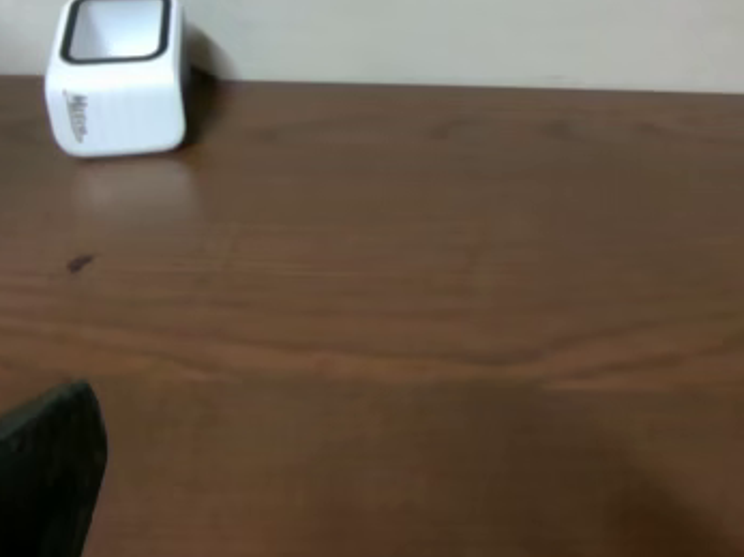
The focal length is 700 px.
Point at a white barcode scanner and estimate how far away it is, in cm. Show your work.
Location: (116, 61)
Edge pixels: (48, 72), (187, 72)
Span in pixels = 187 - 48 = 139 px
Actual span: about 8.9 cm
Distance = focal length * actual span / span in pixels = 700 * 8.9 / 139 = 44.8 cm
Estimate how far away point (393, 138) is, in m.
0.525
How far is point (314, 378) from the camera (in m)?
0.318
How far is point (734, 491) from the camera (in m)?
0.270
